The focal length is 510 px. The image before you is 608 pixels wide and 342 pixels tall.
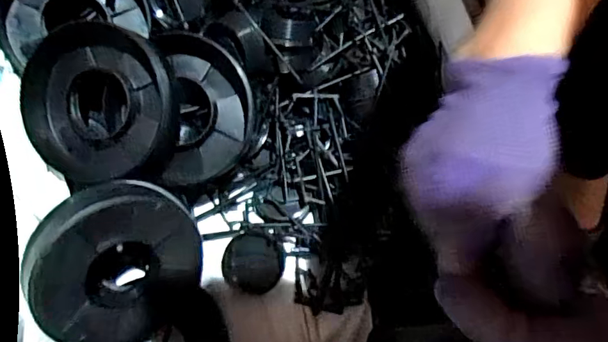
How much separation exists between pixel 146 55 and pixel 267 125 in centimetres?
15.6

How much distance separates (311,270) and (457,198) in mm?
322

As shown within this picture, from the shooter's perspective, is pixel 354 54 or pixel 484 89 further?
pixel 354 54

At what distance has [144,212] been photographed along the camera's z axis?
1.470 feet

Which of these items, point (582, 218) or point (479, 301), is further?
point (582, 218)

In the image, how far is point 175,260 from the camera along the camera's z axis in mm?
483

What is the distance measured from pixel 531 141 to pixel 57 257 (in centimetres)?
36.3

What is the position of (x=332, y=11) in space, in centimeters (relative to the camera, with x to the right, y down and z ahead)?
(3.2, -18.1, 57.7)

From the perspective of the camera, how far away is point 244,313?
553 mm

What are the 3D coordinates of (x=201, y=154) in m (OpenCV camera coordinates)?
(-0.110, -0.017, 0.542)

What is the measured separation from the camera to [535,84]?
0.26 meters

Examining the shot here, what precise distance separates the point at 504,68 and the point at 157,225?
0.32 m

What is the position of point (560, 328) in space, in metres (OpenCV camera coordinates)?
(0.133, 0.082, 0.262)

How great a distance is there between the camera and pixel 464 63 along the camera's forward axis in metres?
0.28

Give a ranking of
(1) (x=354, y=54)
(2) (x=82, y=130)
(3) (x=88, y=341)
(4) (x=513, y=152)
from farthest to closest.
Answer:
(1) (x=354, y=54) > (2) (x=82, y=130) > (3) (x=88, y=341) > (4) (x=513, y=152)

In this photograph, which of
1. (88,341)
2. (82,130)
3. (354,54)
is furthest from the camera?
(354,54)

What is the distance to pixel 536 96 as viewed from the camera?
261mm

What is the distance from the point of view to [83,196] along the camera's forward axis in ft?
1.42

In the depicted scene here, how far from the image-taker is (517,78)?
259 millimetres

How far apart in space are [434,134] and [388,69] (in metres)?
0.29

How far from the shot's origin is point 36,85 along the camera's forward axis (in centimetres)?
49.0

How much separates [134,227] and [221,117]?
0.510 feet

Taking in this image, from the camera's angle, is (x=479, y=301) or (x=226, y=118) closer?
(x=479, y=301)
